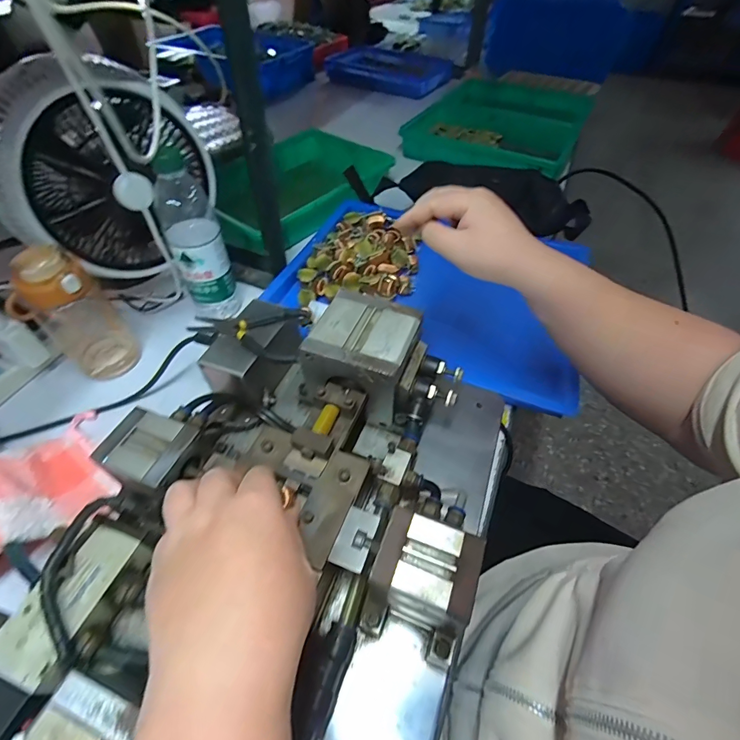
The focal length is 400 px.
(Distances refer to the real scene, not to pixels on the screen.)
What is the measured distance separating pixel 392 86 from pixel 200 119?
63.5cm

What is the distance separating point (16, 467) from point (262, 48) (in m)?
1.392

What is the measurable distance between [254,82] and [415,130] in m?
0.540

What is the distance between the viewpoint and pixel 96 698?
0.208 metres

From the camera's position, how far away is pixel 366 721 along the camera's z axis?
1.574 ft

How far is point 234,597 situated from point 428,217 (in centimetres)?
32.6

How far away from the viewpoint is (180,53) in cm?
95.9

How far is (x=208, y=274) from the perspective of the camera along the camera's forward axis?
51.3cm

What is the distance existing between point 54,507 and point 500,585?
0.463 meters

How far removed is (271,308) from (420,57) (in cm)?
131.1

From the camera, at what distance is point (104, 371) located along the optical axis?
0.509 meters

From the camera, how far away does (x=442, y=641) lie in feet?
0.905

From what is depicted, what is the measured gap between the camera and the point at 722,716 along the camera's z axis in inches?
6.01

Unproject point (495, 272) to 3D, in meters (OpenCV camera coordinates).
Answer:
(0.114, -0.088, 0.352)

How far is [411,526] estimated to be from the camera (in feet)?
0.897

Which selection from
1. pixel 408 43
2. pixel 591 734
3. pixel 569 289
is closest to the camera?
pixel 591 734

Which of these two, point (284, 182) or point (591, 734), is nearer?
point (591, 734)

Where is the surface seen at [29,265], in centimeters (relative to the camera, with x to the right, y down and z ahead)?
(-34.0, -10.5, 40.0)

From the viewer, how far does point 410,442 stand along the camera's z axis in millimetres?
358

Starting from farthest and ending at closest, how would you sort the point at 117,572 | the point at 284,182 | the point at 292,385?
the point at 284,182, the point at 292,385, the point at 117,572

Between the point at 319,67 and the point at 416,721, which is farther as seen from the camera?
the point at 319,67

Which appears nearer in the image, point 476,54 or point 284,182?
point 284,182

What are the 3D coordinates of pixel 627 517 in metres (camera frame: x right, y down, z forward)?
(0.691, 0.394, 1.059)
